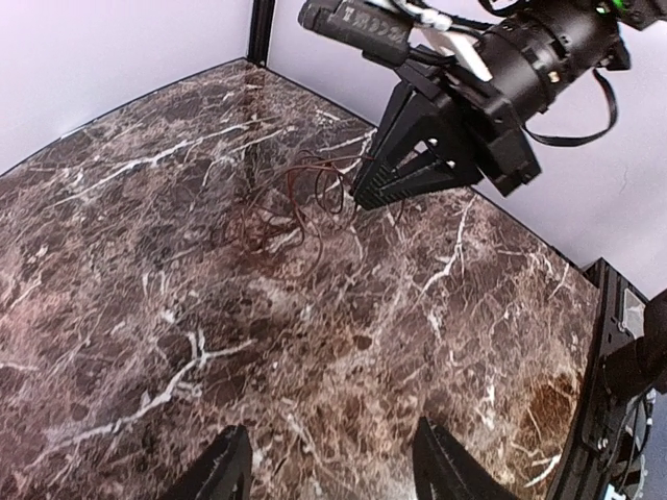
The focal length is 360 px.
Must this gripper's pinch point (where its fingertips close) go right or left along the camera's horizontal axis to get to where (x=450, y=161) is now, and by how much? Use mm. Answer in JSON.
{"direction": "right", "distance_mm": 72}

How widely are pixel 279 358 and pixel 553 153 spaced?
45.1cm

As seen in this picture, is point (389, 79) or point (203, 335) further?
point (389, 79)

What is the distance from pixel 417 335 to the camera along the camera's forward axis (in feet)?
1.043

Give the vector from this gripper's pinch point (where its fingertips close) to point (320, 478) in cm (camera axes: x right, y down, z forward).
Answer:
(-0.6, 11.5, 13.7)

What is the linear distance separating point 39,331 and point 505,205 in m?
0.630

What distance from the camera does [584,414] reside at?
286 millimetres

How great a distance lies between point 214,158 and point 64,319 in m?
0.248

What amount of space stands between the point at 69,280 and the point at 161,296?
3.86 inches

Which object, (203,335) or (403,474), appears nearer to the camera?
(403,474)

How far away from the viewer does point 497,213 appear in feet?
1.477

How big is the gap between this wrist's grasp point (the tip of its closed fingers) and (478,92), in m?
0.161

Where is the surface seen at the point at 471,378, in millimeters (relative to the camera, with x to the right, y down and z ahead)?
(137, 118, 300)

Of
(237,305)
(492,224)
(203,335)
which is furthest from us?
(492,224)

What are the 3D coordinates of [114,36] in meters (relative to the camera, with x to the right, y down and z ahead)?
(-0.298, -0.304, 0.382)

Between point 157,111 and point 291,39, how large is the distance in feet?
0.975

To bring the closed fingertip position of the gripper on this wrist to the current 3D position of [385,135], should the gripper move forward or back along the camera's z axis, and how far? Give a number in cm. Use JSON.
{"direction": "forward", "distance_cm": 10.8}

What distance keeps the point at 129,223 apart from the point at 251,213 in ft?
0.425

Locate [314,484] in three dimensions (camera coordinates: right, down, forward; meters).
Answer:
(-0.008, 0.172, 0.226)

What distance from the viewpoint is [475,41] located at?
149 millimetres

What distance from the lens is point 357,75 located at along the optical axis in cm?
55.2

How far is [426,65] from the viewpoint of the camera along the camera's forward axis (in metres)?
0.182

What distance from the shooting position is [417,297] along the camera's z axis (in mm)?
344

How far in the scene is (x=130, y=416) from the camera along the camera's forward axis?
0.227 m

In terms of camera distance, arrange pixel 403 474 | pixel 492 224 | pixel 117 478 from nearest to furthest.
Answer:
pixel 117 478, pixel 403 474, pixel 492 224

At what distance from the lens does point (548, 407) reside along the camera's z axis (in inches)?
11.46

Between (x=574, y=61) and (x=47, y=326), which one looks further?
(x=47, y=326)
